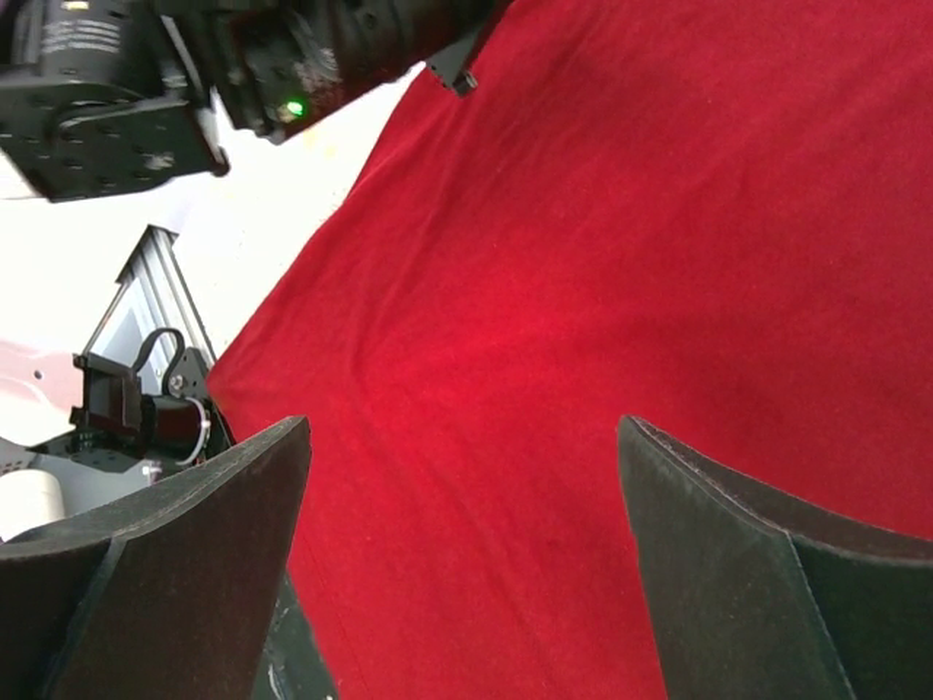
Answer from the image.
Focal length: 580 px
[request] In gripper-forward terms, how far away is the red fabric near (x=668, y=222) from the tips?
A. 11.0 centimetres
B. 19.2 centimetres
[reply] B
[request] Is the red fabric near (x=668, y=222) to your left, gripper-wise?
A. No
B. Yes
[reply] A
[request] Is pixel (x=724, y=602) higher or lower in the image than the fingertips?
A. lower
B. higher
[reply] A
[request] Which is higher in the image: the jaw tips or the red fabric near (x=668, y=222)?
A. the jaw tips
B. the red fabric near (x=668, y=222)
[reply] B
